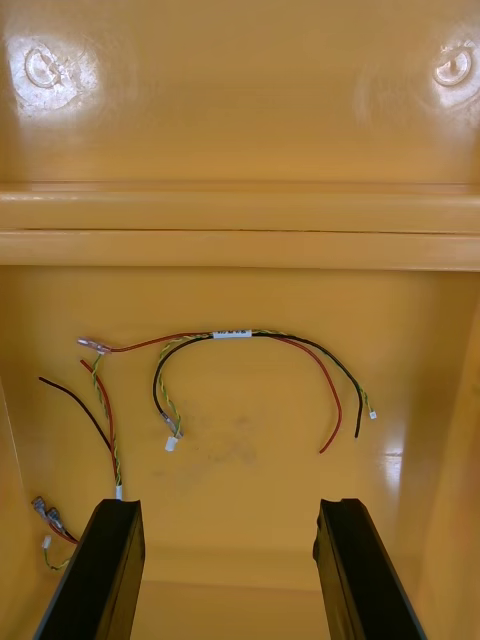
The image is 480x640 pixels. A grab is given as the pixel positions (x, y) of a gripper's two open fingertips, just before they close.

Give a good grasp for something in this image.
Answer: [[150, 388], [190, 459]]

